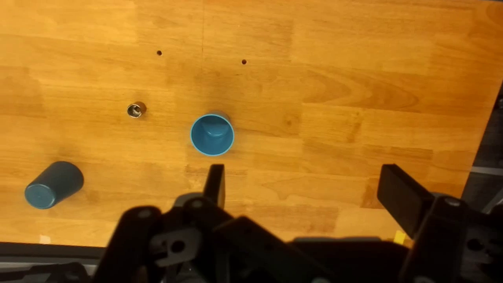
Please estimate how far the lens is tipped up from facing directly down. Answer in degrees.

18

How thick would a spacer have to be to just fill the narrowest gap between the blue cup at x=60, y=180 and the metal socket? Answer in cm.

19.3

